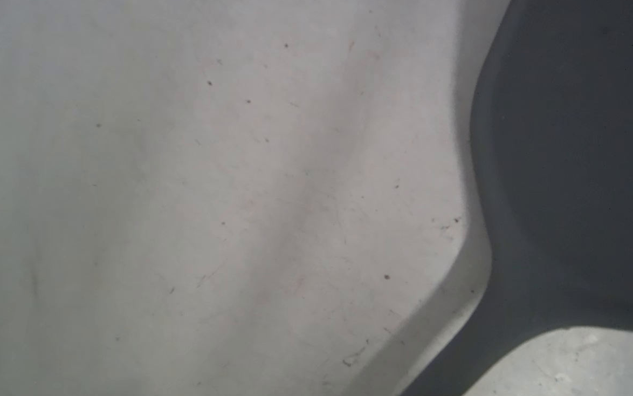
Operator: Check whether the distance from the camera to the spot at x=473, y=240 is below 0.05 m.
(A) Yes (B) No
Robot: (B) No
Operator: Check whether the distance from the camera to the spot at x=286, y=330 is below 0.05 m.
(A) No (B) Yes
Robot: (A) No
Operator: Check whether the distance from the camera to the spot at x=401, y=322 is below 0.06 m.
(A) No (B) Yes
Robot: (A) No
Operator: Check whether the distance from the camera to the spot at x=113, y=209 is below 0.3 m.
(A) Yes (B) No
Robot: (A) Yes
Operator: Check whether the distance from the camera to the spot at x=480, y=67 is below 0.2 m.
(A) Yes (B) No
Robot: (A) Yes
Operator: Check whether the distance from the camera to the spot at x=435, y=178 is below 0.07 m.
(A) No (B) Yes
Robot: (A) No
